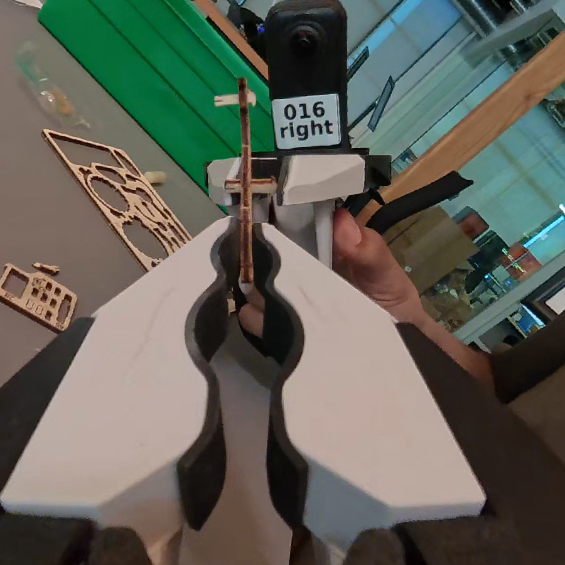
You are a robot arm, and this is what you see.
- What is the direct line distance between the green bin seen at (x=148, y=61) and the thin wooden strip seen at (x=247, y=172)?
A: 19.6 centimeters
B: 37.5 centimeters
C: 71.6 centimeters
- B
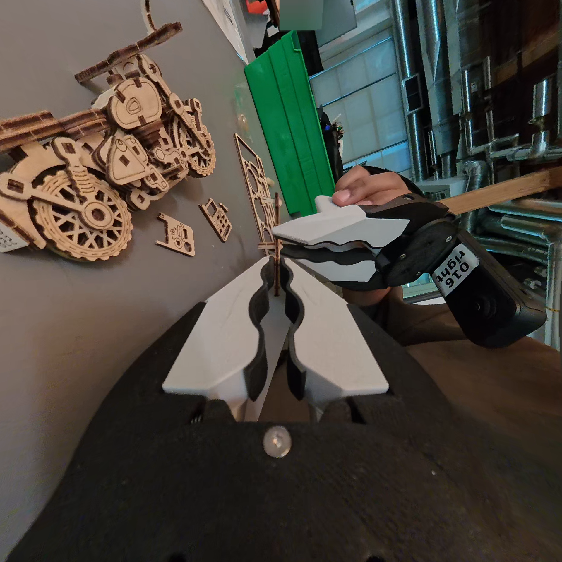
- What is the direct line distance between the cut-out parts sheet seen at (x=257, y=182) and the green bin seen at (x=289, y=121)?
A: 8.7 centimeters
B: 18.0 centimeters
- B
